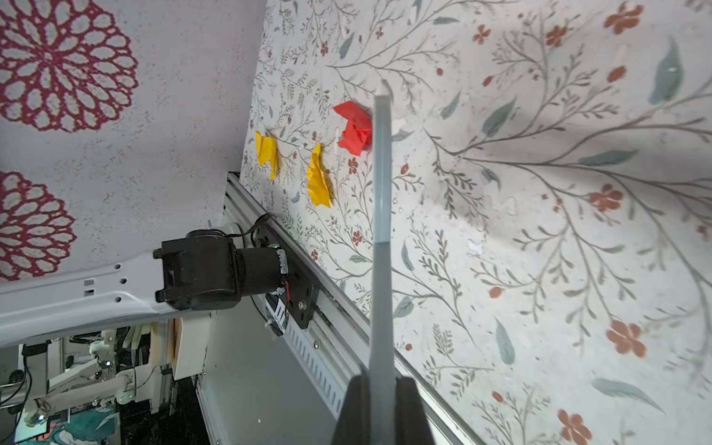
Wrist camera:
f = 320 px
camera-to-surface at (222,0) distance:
59 centimeters
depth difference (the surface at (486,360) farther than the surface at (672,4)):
8 centimeters
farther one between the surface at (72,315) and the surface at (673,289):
the surface at (72,315)
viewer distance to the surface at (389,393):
8 centimeters
